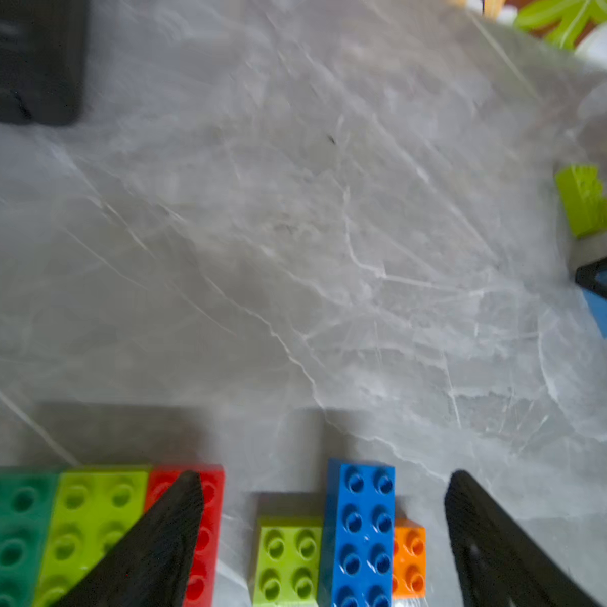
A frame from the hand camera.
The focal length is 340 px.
how far to strafe and how far to raise or lower to aim at the orange square brick at (408, 532)
(in cm) right 4.8 / down 11.0
For alignment with the blue brick at (357, 521), how much vertical motion in the tool frame does the gripper need, in cm? down 7.8
How far must the end effector move forward until its tips are level with the lime square brick at (290, 538), in cm? 4.1
Compute the distance along the gripper's forward axis from the finger tips to the orange square brick at (408, 532). (in cm) 5.5
How far left or right of the fingertips is the lime square brick at (290, 538), in cm? left 1.7
Camera view: the blue brick at (357, 521) left or right of the gripper? right
Along the tool's pointing axis, how far past the tip is the blue brick at (357, 521), in cm? 4.1
